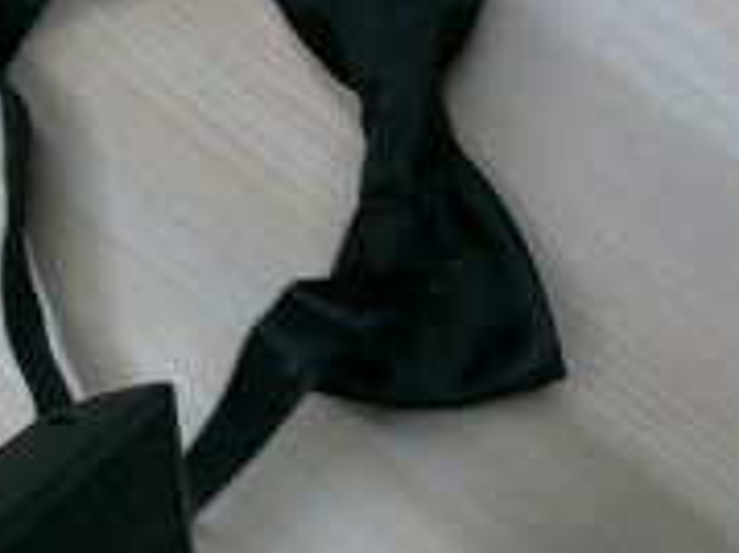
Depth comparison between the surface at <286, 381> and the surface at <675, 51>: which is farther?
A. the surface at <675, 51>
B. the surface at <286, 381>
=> A
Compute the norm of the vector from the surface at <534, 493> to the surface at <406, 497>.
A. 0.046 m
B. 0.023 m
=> B
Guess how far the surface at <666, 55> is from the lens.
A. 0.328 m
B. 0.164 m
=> B
